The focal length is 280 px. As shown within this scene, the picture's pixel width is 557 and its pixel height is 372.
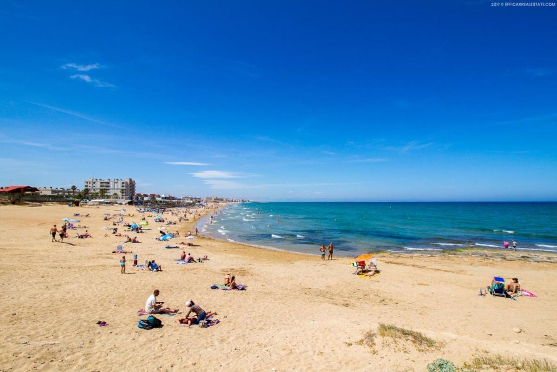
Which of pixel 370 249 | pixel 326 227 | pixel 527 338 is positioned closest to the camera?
pixel 527 338

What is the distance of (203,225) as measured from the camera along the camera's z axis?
5625 cm

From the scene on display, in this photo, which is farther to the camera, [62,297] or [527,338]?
[62,297]

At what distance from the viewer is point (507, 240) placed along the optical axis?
38.6m

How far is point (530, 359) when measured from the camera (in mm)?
6469

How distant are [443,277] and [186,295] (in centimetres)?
1615

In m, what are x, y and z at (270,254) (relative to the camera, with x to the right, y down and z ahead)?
(-0.77, 6.84, 27.69)

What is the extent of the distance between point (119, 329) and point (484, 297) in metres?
16.2

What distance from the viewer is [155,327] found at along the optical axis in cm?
883

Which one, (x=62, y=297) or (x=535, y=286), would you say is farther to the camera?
(x=535, y=286)

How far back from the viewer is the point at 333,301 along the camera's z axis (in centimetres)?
1274

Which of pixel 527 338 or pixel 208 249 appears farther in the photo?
pixel 208 249

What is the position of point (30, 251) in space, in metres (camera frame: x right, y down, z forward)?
(-16.40, 4.32, 18.23)

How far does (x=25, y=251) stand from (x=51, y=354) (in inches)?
621

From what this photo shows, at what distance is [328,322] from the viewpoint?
32.4ft

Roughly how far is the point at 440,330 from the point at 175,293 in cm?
1066

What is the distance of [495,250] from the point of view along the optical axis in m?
30.5

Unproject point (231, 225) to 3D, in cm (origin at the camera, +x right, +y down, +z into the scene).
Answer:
(-1002, 844, 5853)

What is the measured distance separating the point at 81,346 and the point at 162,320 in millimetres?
2555

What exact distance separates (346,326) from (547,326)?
768 centimetres

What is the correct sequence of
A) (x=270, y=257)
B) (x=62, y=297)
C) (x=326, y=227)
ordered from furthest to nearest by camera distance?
(x=326, y=227) → (x=270, y=257) → (x=62, y=297)

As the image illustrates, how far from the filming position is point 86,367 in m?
6.41

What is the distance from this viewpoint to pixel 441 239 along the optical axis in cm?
3944
